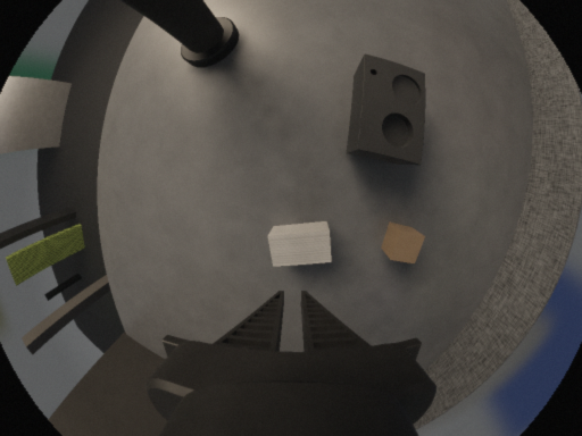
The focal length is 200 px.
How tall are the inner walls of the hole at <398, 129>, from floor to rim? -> 0.011 meters
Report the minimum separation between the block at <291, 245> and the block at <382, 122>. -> 0.089 meters
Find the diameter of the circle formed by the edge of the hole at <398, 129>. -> 0.036 meters
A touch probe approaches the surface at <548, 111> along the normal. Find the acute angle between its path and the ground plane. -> 0 deg
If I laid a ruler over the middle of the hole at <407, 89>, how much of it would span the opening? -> 0.036 meters
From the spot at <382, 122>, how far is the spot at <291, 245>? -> 0.163 meters
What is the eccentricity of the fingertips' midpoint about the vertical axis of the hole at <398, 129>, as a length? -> 0.172 meters
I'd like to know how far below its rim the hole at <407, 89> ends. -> 0.005 meters
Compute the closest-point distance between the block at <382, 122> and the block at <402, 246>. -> 0.077 meters
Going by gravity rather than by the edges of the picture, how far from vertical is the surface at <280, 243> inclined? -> 90 deg
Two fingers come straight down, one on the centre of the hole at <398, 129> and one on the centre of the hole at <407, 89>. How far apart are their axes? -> 0.049 meters
